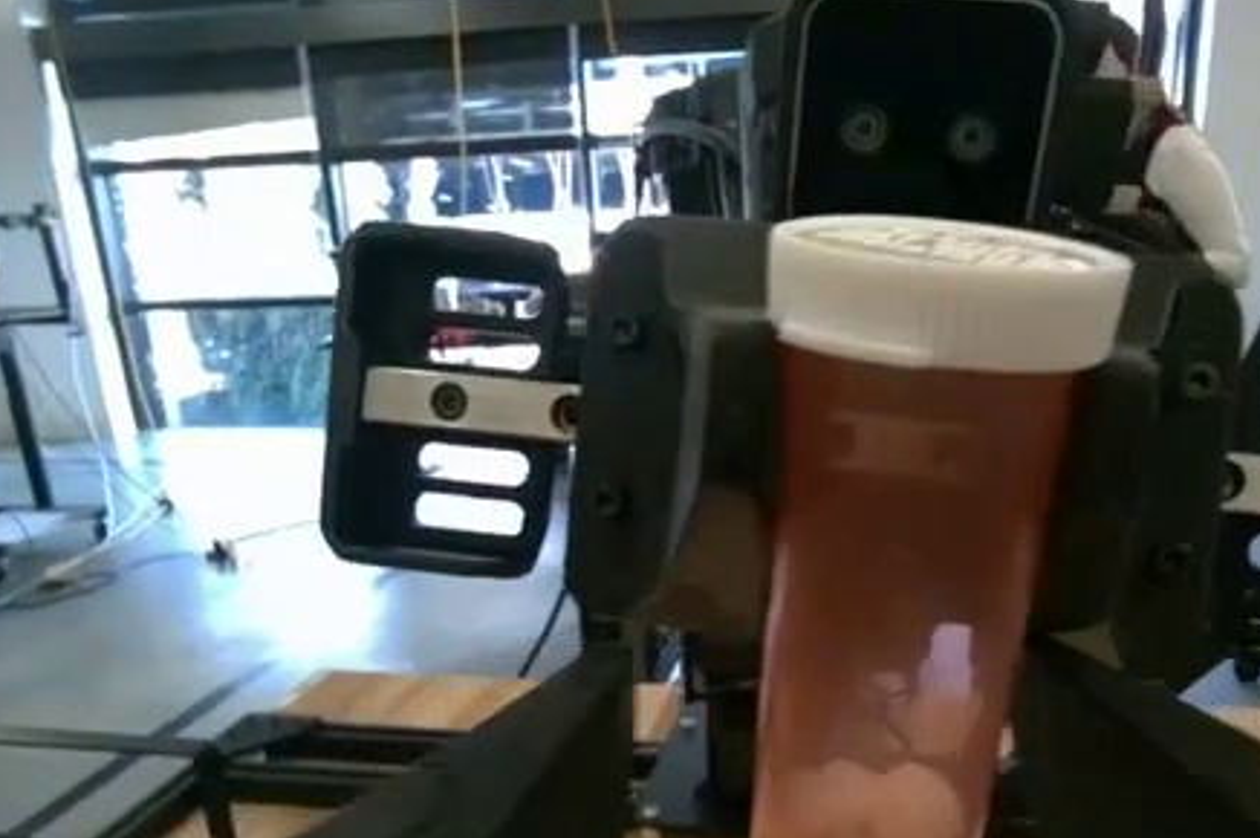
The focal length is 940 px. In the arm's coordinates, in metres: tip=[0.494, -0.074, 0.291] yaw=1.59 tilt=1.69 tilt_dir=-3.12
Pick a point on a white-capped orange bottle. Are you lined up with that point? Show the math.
White-capped orange bottle: pixel (946, 319)
Going straight down, the gripper lands at: (820, 741)
Error right in the image ≈ 0.010 m
Error up in the image ≈ -0.018 m, ignoring height (the point only appears above the landing spot because of the viewpoint)
Image right, in the arm's axes = (cos(yaw), sin(yaw)) = (cos(1.59), sin(1.59)) = (-0.019, 1.000)
Image up, in the arm's axes = (-sin(yaw), cos(yaw)) = (-1.000, -0.019)
Move = error right · image right + error up · image up = 0.010 · (-0.019, 1.000) + (-0.018) · (-1.000, -0.019) = (0.018, 0.010) m
Target = tip + move = (0.494, -0.074) + (0.018, 0.010) = (0.512, -0.064) m
Distance to move = √(0.018² + 0.010²) = 0.021 m
Lined up (within 0.02 m)? 0.021 ≥ 0.02, so no
